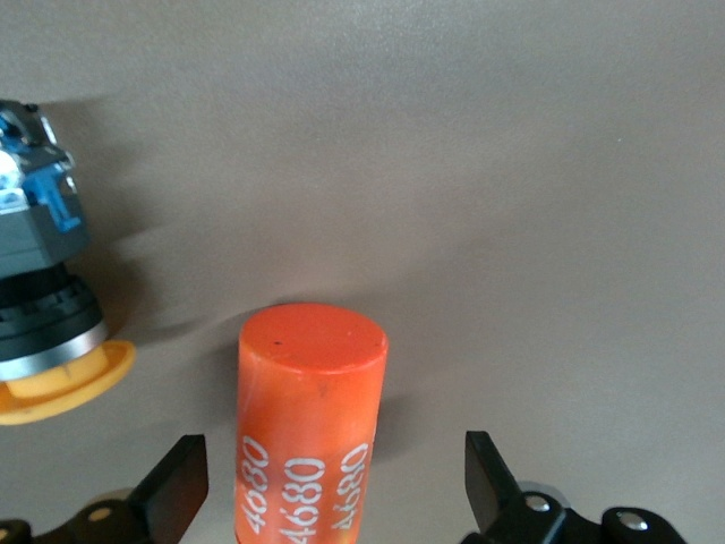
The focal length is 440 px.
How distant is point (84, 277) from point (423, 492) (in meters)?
0.17

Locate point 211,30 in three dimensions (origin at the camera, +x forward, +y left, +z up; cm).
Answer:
(12.1, 4.3, 6.9)

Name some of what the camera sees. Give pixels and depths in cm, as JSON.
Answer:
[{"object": "upright orange cylinder", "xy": [308, 425], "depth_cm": 12.2}]

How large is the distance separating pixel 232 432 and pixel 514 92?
160 mm

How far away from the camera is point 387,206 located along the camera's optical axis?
0.496 ft

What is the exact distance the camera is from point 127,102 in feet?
0.40

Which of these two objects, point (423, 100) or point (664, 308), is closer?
point (423, 100)

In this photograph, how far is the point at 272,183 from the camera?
0.457ft

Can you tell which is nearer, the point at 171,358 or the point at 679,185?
the point at 171,358

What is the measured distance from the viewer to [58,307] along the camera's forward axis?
11.5cm

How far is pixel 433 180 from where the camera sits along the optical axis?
152 mm

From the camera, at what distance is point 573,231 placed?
0.17m

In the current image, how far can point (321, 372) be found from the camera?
118 millimetres

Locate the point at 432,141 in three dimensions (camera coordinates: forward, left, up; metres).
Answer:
(0.147, -0.022, 0.045)

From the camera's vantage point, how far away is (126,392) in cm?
15.2

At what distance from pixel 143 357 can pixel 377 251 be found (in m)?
0.09

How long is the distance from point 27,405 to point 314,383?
2.98 inches

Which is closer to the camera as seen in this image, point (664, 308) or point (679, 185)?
point (679, 185)
